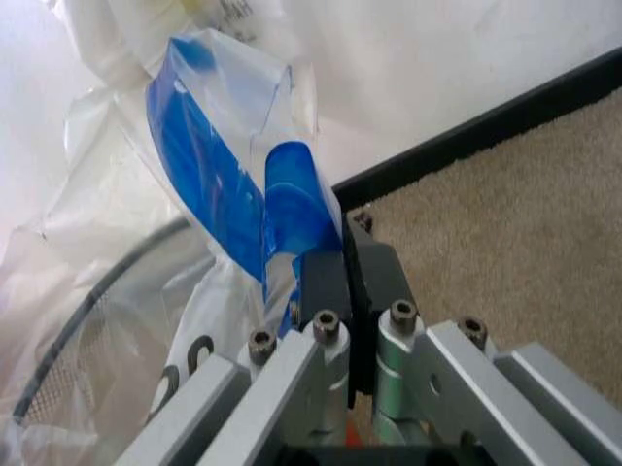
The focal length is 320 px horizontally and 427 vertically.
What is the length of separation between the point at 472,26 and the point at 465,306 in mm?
268

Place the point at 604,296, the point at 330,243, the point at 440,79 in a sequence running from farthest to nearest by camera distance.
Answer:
the point at 440,79, the point at 604,296, the point at 330,243

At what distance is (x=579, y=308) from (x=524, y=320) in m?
0.054

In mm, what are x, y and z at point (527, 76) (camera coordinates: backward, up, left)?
(-434, 169, -308)

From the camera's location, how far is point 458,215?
0.465m

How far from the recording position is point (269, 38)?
329 mm

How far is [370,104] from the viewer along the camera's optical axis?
0.458 metres

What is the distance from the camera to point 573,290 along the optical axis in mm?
352

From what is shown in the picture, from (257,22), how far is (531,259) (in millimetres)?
386

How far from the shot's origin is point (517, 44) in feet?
1.344

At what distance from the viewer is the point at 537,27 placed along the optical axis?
0.398 meters

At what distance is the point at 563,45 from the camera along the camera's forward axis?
41.1 centimetres

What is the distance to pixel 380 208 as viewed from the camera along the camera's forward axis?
1.766 ft

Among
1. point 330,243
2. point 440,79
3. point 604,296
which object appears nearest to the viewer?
point 330,243

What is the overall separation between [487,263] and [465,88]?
188mm

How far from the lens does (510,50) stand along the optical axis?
41.5 cm

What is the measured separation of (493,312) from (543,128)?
0.248 meters

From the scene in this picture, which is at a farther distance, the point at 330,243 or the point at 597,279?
the point at 597,279

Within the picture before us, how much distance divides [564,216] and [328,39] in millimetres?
347

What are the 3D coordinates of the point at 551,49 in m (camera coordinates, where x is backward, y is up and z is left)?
(-0.414, 0.188, -0.327)

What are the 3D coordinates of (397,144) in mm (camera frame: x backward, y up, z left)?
(-496, 110, -143)

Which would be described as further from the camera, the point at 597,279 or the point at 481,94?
the point at 481,94

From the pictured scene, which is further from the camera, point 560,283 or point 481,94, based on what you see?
point 481,94
